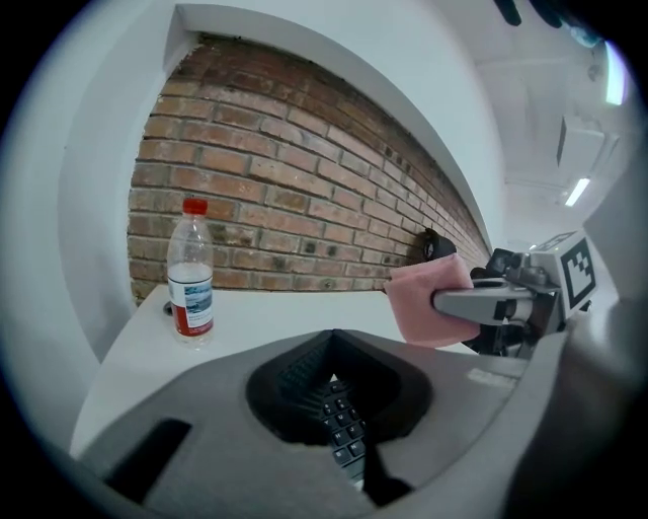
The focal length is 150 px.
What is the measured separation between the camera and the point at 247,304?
342mm

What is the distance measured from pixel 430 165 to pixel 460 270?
2.623ft

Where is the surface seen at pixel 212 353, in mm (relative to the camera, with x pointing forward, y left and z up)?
(187, 188, -156)

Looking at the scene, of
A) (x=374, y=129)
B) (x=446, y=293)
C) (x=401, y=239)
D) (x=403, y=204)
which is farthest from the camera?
(x=401, y=239)

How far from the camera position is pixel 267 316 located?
323mm

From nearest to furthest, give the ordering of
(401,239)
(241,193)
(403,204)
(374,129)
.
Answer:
(241,193) → (374,129) → (403,204) → (401,239)

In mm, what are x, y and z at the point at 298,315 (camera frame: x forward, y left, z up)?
(362, 75, -147)

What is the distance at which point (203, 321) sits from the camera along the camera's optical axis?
6.99 inches

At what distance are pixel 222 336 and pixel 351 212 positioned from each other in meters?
0.480

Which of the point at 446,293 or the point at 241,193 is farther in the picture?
the point at 241,193

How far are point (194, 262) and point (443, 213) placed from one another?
1.158 m

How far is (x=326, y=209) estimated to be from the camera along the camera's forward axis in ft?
1.468

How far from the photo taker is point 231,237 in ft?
1.131

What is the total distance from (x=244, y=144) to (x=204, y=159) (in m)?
0.103

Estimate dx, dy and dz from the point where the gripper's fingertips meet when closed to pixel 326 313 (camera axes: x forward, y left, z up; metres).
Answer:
(0.291, 0.013, -0.102)

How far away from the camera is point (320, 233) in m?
0.462

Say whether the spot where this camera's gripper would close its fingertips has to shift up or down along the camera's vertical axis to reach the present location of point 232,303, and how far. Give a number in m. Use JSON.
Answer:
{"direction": "down", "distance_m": 0.060}

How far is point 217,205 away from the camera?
30.8cm

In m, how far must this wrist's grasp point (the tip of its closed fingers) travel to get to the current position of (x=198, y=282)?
0.188

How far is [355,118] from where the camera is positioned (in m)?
0.396

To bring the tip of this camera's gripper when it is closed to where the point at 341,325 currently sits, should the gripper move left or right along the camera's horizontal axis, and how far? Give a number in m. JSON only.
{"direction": "right", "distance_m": 0.025}

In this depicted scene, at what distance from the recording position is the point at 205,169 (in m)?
0.269

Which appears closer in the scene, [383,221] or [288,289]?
[288,289]

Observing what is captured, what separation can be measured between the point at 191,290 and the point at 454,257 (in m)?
0.320

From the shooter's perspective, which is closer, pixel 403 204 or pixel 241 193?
pixel 241 193

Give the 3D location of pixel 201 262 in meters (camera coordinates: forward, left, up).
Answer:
(0.168, 0.167, -0.007)

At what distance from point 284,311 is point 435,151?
848 millimetres
